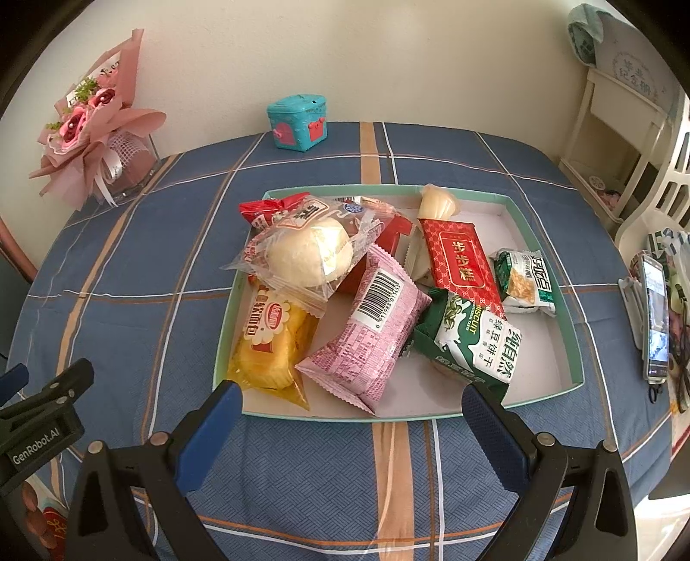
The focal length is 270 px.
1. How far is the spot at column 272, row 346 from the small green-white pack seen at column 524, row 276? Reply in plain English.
Straight-line distance, the spot at column 272, row 346 to the small green-white pack seen at column 524, row 276: 0.22 m.
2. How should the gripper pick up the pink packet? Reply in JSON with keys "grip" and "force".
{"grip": "close the jaws across the middle of its narrow sides", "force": "gentle, to avoid crushing the contents"}
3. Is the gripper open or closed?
Open
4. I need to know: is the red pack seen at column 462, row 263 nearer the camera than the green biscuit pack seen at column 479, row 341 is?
Nope.
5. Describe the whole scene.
A robot gripper reaches over a table with a dark blue, striped cloth, where a tray holds assorted packaged snacks. A bouquet in pink wrapping and a small teal box sit towards the back of the table. On the right are white furniture and a phone-like device with a lit screen.
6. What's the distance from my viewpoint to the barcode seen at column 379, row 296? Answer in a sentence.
The distance between the lens and the barcode seen at column 379, row 296 is 0.17 m.
